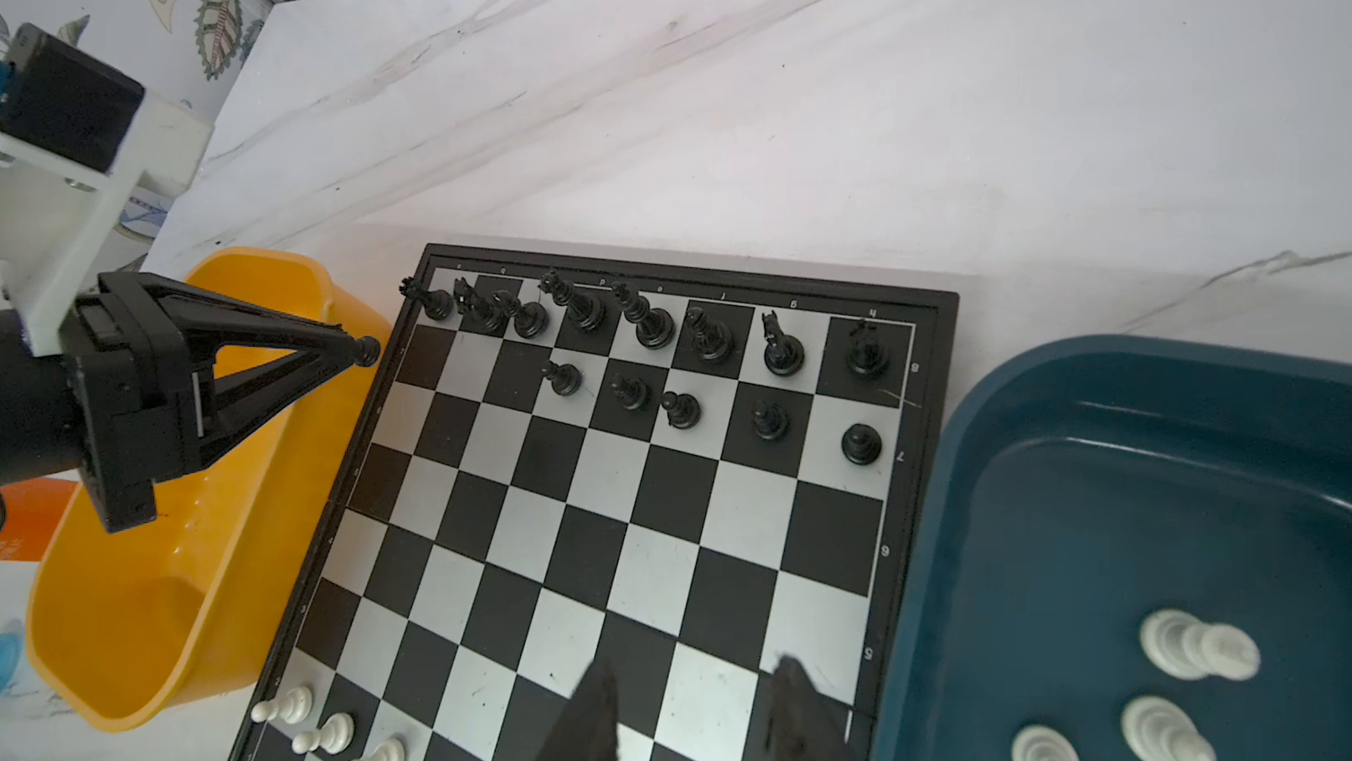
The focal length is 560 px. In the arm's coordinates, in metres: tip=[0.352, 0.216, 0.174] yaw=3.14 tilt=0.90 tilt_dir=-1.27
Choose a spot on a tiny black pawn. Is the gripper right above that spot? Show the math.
Tiny black pawn: at (862, 442)
Going straight down, the gripper lands at: (811, 640)
Gap right in the picture ≈ 0.029 m
Gap up in the picture ≈ 0.067 m
Picture right, in the arm's axes = (cos(yaw), sin(yaw)) = (cos(3.14), sin(3.14)) = (-1.000, 0.002)
Picture up, in the arm's axes = (-sin(yaw), cos(yaw)) = (-0.002, -1.000)
Move = gap right * picture right + gap up * picture up = 0.029 * (-1.000, 0.002) + 0.067 * (-0.002, -1.000) = (-0.029, -0.067) m
Goal = tip + move = (0.352, 0.216) + (-0.029, -0.067) = (0.323, 0.149) m
Length of the move = sqrt((-0.029)^2 + (-0.067)^2) = 0.073 m
Lined up (within 0.02 m)? 0.073 >= 0.02, so no
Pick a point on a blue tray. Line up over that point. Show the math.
Blue tray: at (1287, 497)
Going straight down, the gripper lands at: (811, 640)
Gap right in the picture ≈ 0.164 m
Gap up in the picture ≈ 0.042 m
Picture right, in the arm's axes = (cos(yaw), sin(yaw)) = (cos(3.14), sin(3.14)) = (-1.000, 0.002)
Picture up, in the arm's axes = (-sin(yaw), cos(yaw)) = (-0.002, -1.000)
Move = gap right * picture right + gap up * picture up = 0.164 * (-1.000, 0.002) + 0.042 * (-0.002, -1.000) = (-0.164, -0.042) m
Goal = tip + move = (0.352, 0.216) + (-0.164, -0.042) = (0.188, 0.174) m
Length of the move = sqrt((-0.164)^2 + (-0.042)^2) = 0.169 m
Lined up before the move (within 0.02 m)? 0.169 >= 0.02, so no
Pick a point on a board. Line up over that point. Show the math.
Board: at (538, 532)
Going straight down, the gripper lands at: (811, 640)
Gap right in the picture ≈ -0.128 m
Gap up in the picture ≈ 0.044 m
Picture right, in the arm's axes = (cos(yaw), sin(yaw)) = (cos(3.14), sin(3.14)) = (-1.000, 0.002)
Picture up, in the arm's axes = (-sin(yaw), cos(yaw)) = (-0.002, -1.000)
Move = gap right * picture right + gap up * picture up = -0.128 * (-1.000, 0.002) + 0.044 * (-0.002, -1.000) = (0.128, -0.044) m
Goal = tip + move = (0.352, 0.216) + (0.128, -0.044) = (0.480, 0.172) m
Length of the move = sqrt(0.128^2 + (-0.044)^2) = 0.135 m
Lined up before the move (within 0.02 m)? 0.135 >= 0.02, so no
